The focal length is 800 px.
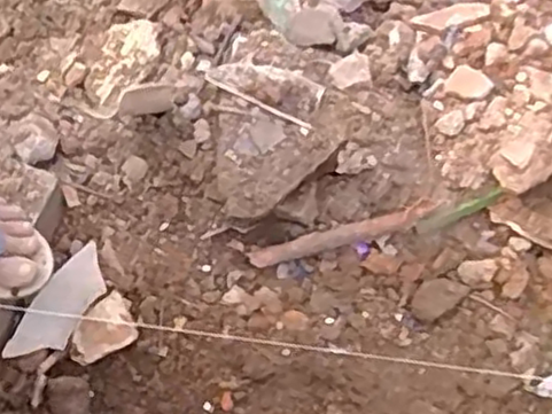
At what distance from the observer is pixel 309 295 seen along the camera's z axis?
40.62 inches

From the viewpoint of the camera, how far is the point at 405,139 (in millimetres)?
1007

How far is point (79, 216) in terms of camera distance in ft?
3.39

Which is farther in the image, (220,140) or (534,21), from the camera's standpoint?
(534,21)

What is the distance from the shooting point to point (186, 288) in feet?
3.36

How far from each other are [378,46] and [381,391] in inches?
17.36

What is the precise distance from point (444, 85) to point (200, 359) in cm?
45.5

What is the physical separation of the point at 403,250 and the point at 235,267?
211 millimetres

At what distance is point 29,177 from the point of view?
0.99 m

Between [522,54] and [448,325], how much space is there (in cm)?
35.0

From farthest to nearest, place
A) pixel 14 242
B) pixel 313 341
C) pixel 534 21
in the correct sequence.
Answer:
pixel 534 21, pixel 313 341, pixel 14 242

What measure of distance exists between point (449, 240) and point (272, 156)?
9.81 inches

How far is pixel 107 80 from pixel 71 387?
0.43 meters

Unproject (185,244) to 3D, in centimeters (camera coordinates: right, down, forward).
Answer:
(-11.7, 4.9, 102.8)

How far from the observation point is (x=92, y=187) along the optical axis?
103.2 centimetres

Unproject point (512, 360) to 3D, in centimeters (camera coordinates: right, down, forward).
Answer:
(28.8, 19.1, 103.2)

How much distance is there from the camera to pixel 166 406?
1.01 meters

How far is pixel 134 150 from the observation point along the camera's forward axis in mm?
1041

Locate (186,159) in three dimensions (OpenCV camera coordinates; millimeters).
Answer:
(-116, -60, 1028)

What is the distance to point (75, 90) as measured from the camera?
112.4 centimetres

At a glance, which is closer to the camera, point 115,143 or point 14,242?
point 14,242

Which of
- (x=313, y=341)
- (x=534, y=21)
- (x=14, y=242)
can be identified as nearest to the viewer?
(x=14, y=242)
